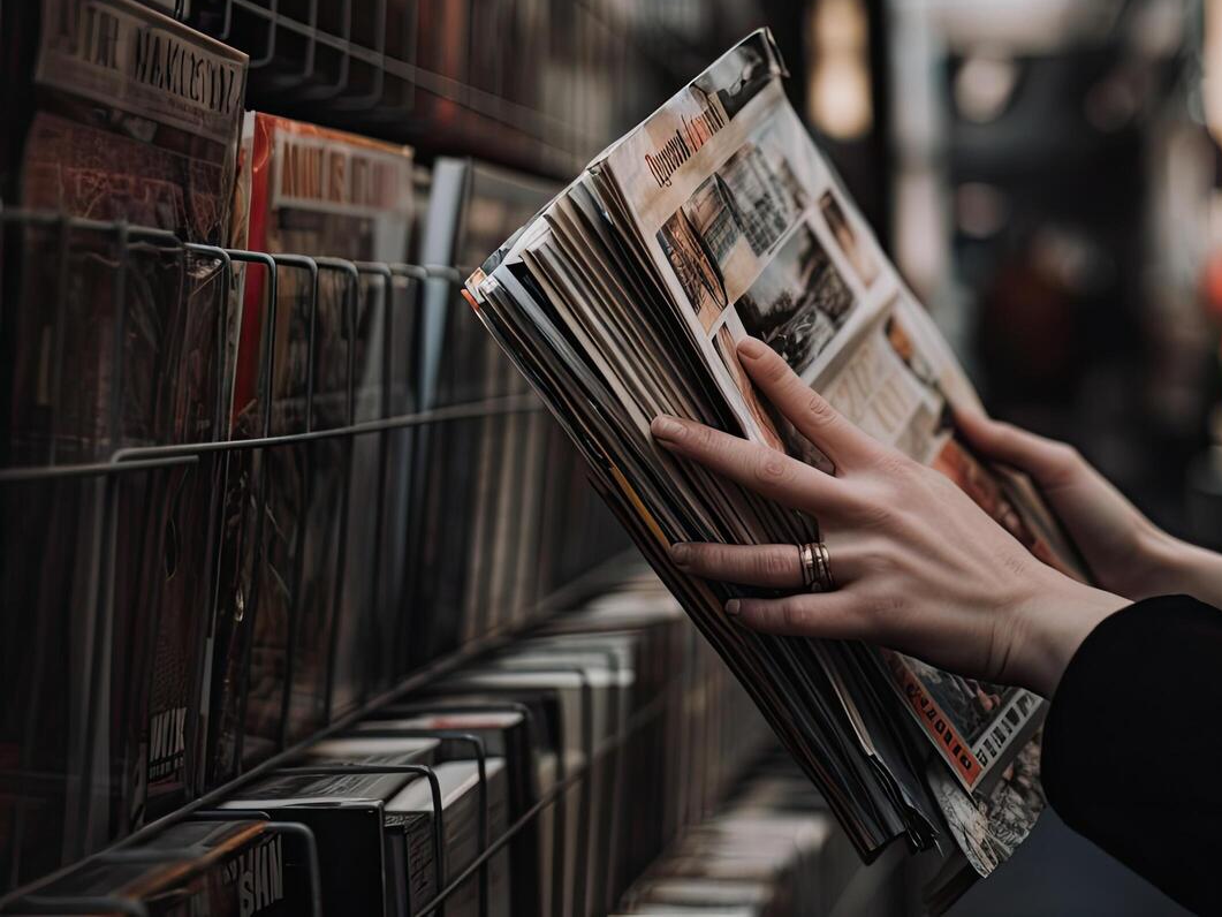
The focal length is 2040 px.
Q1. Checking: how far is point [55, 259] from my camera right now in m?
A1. 0.530 m

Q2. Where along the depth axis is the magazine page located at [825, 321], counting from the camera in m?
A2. 0.724 m

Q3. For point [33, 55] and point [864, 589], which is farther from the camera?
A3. Point [864, 589]

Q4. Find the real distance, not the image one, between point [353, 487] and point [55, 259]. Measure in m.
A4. 0.183 m

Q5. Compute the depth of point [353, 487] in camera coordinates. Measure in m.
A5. 0.695 m

